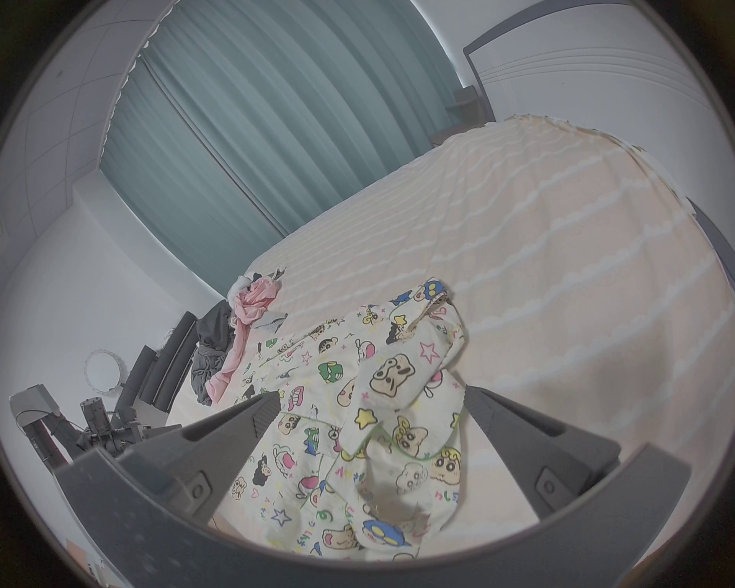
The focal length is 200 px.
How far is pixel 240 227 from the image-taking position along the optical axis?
1.621 metres

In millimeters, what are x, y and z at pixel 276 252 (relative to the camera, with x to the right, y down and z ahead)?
(-597, -273, 1218)

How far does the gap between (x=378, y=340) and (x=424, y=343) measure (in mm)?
101

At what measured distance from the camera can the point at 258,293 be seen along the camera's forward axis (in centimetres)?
68.4

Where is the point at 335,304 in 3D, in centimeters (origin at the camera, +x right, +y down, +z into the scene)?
(-7.3, 2.5, 46.0)

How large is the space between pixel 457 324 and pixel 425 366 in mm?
73

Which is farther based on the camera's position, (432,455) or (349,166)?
(349,166)

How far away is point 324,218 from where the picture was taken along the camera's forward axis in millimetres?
1085

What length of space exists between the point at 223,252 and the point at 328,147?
1.579 metres

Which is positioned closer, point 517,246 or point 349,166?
point 517,246

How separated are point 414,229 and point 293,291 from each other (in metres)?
0.441

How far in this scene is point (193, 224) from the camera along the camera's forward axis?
1577 millimetres

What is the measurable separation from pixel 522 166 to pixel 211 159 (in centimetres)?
195.9

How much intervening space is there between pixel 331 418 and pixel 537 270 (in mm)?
354

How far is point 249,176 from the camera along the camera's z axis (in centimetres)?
127.9

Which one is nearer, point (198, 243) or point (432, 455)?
point (432, 455)

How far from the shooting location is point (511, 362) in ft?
0.604

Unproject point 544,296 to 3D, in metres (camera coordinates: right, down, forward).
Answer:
(0.212, 0.003, 0.187)

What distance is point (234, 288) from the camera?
0.736 m

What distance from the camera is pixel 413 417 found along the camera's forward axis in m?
0.198

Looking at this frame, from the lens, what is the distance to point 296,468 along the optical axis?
224mm

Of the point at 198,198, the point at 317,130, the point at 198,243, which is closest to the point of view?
the point at 317,130

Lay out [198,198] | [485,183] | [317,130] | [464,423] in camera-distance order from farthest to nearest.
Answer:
[198,198]
[317,130]
[485,183]
[464,423]
